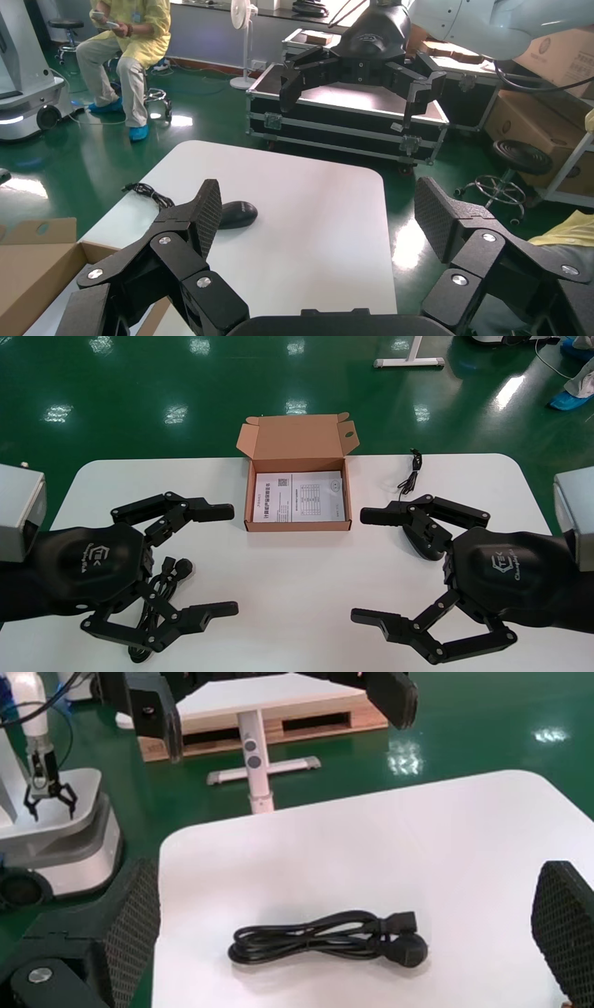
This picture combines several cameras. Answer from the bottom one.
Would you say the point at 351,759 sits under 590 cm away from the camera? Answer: yes
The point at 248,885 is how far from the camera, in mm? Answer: Looks like 739 mm.
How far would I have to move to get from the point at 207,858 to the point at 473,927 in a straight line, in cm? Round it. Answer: I'd say 35 cm.
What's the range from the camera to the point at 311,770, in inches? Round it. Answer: Looks like 91 in.
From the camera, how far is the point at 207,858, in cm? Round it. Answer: Depth: 79 cm.
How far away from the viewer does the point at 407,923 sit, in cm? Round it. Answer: It's 63 cm away.
